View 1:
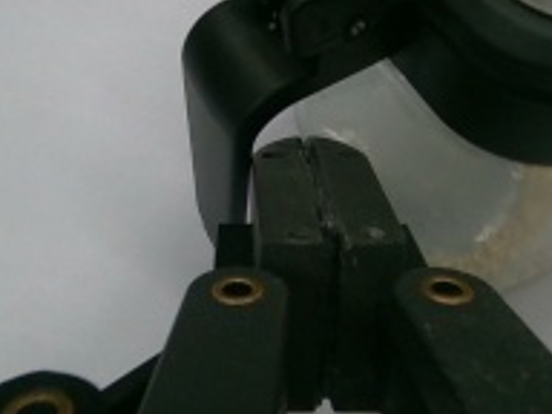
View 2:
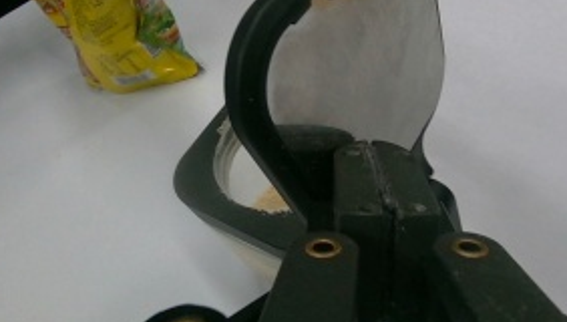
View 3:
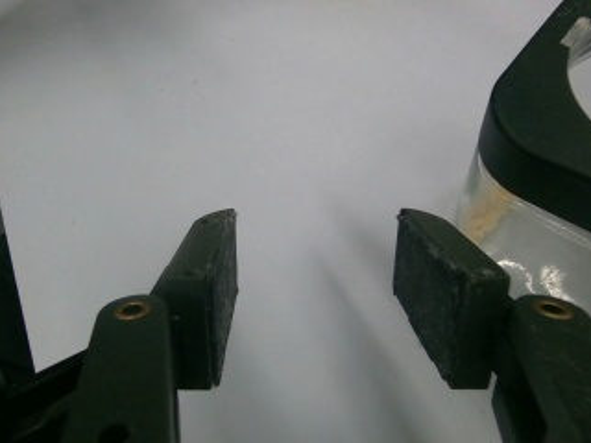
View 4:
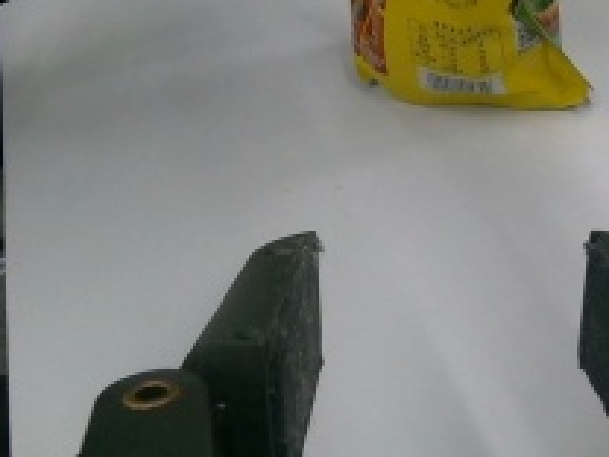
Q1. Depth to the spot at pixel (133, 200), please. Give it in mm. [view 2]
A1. 290

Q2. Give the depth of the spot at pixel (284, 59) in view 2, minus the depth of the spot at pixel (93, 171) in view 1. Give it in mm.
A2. -75

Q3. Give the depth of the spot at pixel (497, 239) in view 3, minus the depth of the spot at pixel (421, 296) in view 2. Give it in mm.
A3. 78

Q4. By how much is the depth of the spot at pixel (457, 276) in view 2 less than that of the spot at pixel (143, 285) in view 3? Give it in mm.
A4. 115

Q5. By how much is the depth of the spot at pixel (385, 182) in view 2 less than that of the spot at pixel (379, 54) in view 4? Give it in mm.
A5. 159

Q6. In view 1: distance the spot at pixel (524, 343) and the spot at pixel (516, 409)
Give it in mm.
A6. 10

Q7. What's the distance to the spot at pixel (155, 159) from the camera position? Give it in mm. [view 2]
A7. 304

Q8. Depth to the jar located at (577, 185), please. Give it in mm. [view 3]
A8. 76

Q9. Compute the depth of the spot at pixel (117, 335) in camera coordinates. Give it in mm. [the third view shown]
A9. 63

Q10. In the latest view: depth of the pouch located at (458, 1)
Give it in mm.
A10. 201

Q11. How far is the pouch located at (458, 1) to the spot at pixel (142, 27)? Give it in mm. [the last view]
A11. 218

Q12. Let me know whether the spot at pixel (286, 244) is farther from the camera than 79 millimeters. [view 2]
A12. yes

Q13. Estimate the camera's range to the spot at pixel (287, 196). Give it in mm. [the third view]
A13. 185

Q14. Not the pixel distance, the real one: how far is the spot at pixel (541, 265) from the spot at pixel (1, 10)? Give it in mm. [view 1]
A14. 171

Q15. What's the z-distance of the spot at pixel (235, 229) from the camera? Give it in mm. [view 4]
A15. 247

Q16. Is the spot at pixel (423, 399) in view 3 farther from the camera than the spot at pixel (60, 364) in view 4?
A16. no

